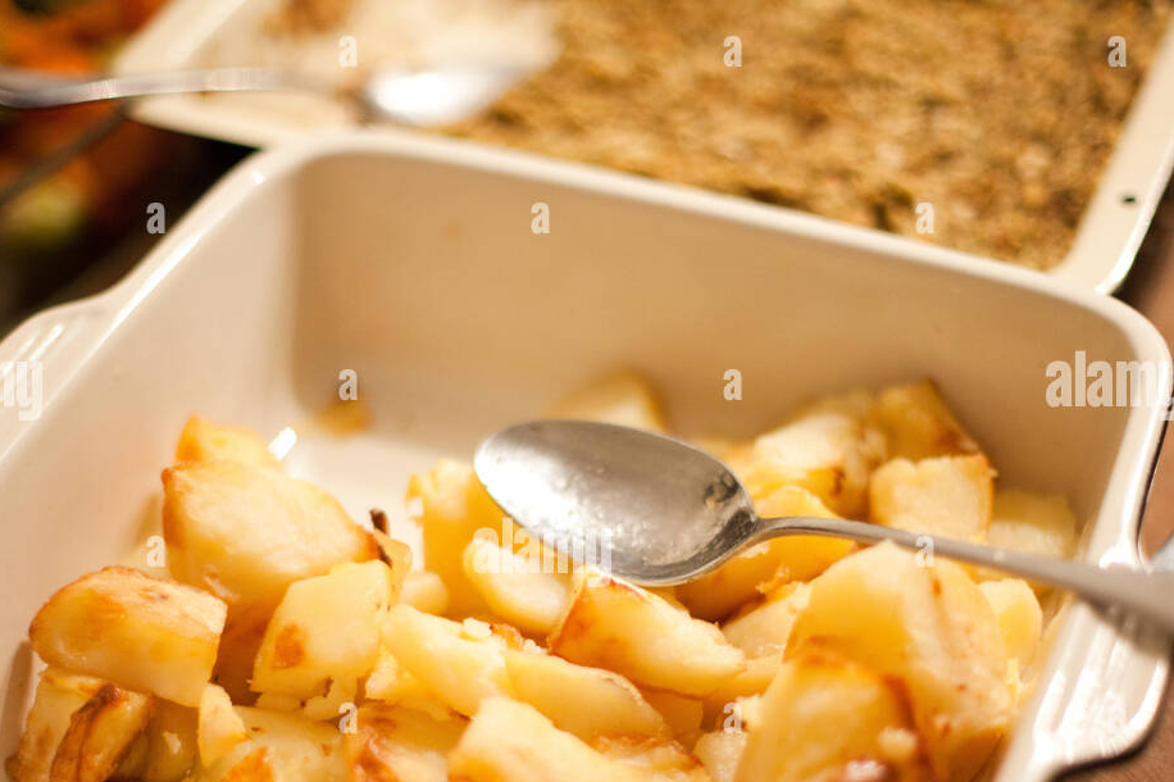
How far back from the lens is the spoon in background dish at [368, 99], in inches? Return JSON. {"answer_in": 24.1}
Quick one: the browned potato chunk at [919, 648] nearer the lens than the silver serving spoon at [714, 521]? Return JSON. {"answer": true}
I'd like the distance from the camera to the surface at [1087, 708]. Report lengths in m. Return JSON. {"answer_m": 0.348}
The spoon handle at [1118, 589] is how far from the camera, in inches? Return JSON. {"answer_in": 14.1}
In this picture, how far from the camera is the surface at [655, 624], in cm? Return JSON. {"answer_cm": 39.5}
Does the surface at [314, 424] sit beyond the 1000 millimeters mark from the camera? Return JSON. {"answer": false}
